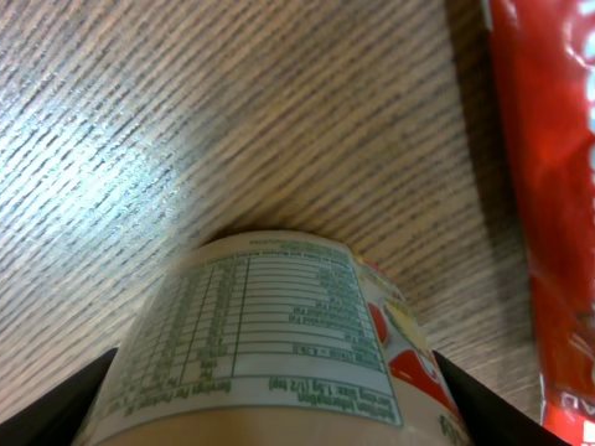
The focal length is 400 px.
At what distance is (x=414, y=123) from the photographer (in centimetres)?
8.2

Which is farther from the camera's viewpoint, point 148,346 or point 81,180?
point 81,180

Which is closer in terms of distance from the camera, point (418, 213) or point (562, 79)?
point (562, 79)

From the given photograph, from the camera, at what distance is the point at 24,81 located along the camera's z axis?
0.266ft

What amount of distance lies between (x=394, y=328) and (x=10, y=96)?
93 mm

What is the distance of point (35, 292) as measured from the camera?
0.353 ft

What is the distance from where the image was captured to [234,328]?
6.5cm

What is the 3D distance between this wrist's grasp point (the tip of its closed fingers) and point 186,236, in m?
0.04

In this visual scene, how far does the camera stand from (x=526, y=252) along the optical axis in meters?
0.10

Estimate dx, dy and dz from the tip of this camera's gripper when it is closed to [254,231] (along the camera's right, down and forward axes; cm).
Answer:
(-0.5, -3.3, 0.1)

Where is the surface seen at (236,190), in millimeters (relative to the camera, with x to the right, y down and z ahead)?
(-14, -7, 91)

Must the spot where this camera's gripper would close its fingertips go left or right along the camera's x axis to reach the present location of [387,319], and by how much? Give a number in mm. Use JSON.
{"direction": "right", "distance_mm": 22}

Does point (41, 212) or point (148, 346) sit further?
point (41, 212)

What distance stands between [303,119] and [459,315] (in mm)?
64

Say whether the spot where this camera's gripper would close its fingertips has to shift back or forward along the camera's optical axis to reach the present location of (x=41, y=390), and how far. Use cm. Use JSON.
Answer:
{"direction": "forward", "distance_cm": 3.2}

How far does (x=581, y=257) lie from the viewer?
7.7cm

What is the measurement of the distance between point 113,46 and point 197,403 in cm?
6.8

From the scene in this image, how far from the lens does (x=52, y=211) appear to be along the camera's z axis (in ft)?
0.31

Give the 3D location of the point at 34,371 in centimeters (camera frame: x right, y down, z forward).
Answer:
(-8.4, 4.7, 12.2)

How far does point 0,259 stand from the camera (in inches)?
4.05

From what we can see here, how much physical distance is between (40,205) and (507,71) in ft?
0.34

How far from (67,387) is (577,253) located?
0.10m

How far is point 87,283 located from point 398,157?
3.37 inches

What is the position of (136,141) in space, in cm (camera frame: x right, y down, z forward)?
(-3.5, -1.8, 8.6)

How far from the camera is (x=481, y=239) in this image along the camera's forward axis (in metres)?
0.09
